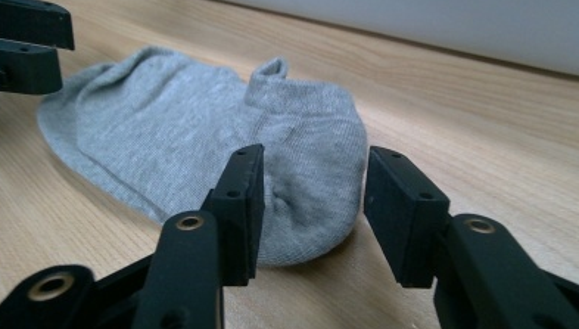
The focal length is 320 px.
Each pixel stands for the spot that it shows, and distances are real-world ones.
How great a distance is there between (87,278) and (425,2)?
158mm

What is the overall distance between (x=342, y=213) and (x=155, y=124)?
0.105 meters

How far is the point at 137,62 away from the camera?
7.01 inches

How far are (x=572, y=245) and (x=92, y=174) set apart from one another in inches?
7.34

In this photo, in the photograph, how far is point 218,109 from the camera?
0.463ft

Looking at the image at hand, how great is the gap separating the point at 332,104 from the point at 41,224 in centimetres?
14.6

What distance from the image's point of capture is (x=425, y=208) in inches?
2.71

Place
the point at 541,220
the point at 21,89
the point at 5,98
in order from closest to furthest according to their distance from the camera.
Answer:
the point at 541,220 < the point at 21,89 < the point at 5,98

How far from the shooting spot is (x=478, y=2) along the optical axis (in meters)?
0.128

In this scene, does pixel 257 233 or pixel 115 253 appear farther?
pixel 115 253

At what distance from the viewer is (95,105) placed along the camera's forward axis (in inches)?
6.77

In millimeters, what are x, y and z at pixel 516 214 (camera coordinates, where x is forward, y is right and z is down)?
(110, 79, 17)

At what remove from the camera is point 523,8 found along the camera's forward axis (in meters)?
0.121

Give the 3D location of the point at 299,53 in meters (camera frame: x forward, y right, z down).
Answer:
(0.179, 0.006, -0.062)

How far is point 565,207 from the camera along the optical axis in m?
0.108

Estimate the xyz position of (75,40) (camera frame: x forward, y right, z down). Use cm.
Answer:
(23.9, -16.1, -9.3)

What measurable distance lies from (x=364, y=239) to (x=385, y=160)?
0.040 metres

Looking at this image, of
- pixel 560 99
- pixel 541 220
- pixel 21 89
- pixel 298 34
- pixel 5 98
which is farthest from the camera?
pixel 5 98

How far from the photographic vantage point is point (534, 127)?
12.7 cm

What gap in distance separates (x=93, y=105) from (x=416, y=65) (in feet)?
0.558

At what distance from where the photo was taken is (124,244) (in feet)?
0.442

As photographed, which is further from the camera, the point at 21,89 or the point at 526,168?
the point at 21,89
